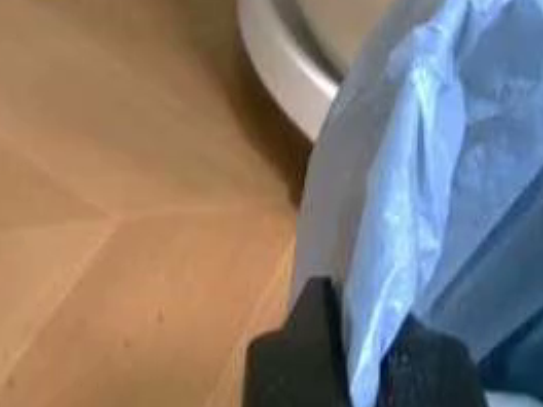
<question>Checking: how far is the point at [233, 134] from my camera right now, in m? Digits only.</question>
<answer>0.700</answer>
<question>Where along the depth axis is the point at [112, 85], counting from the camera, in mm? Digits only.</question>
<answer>699</answer>
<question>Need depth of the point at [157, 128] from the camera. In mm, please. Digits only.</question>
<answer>680</answer>
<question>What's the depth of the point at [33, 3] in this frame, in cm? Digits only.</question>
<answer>73.8</answer>
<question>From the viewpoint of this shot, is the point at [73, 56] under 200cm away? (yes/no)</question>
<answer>Yes.</answer>
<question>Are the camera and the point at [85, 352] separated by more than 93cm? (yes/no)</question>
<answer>No.</answer>
